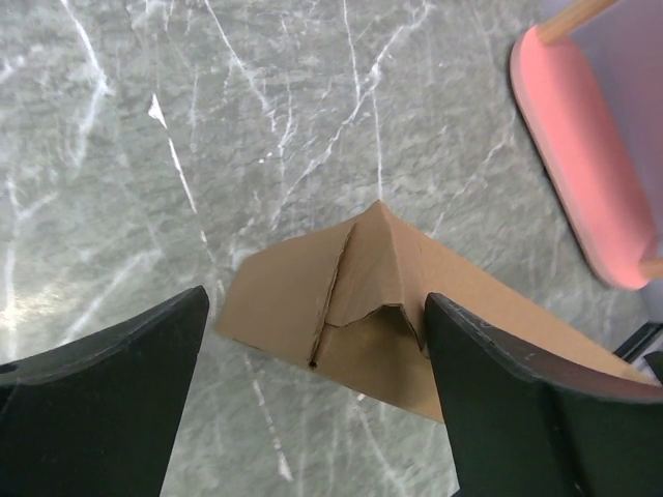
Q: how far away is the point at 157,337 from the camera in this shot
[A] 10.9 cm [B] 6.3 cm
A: A
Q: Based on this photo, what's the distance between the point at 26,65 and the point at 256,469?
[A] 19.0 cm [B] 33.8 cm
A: B
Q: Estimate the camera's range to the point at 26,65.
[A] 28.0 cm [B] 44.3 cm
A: A
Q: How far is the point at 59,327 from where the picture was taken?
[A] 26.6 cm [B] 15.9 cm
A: A
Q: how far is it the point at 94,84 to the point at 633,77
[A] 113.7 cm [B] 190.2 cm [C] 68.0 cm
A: C
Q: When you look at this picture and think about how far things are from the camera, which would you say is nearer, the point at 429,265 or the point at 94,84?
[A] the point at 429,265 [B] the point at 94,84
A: A
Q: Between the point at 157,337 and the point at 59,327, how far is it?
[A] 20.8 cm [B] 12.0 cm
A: A
